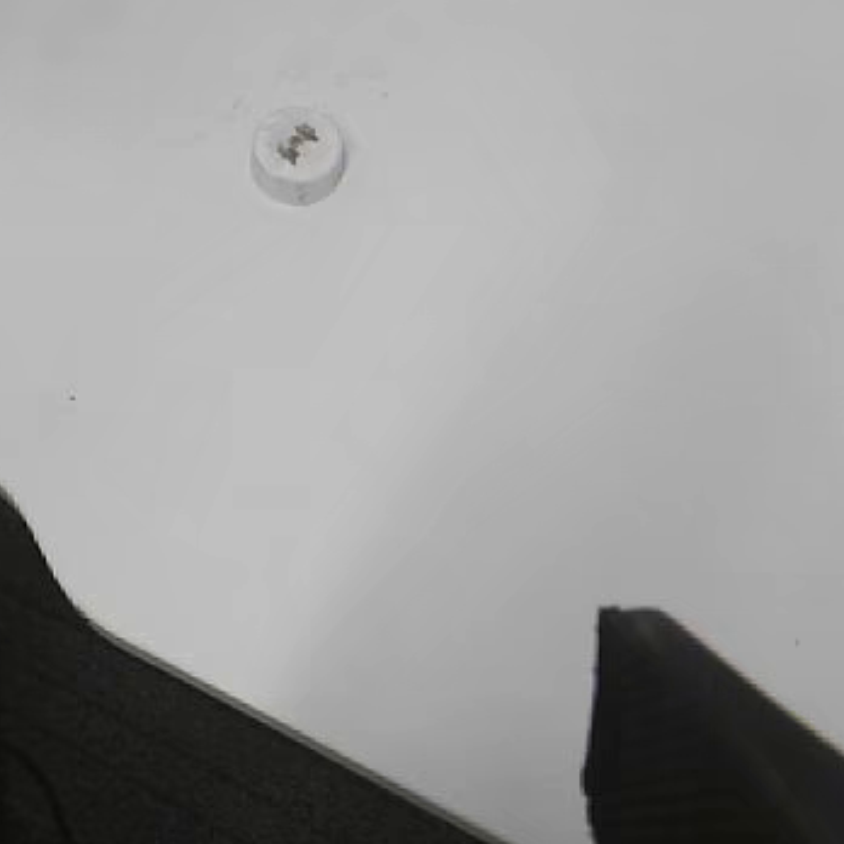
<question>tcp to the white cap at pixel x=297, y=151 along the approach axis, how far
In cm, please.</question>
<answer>29 cm</answer>
